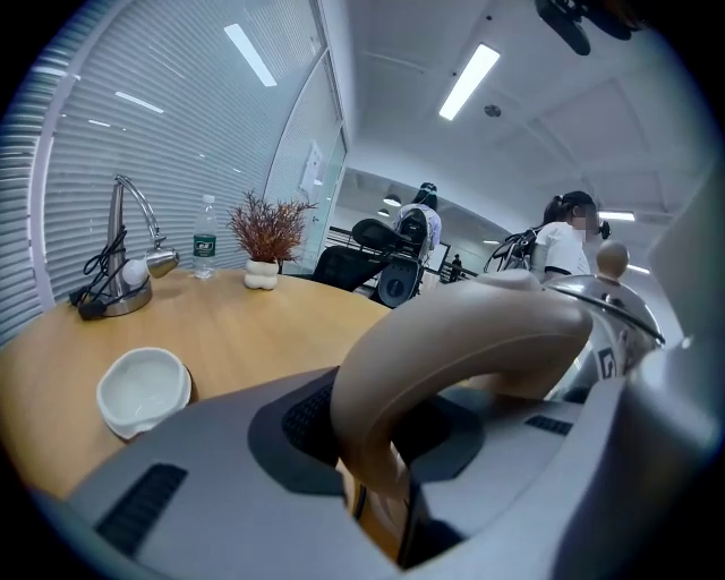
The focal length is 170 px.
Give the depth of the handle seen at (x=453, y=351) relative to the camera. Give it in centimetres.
around 5.4 cm
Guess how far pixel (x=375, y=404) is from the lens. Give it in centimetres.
around 6.2 cm
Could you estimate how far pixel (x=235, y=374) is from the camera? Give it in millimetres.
around 186 mm
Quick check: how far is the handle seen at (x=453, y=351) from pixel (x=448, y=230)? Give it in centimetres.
around 435.0 cm
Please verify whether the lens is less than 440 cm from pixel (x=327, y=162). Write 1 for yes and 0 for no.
1
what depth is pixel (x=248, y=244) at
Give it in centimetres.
around 38.8 cm
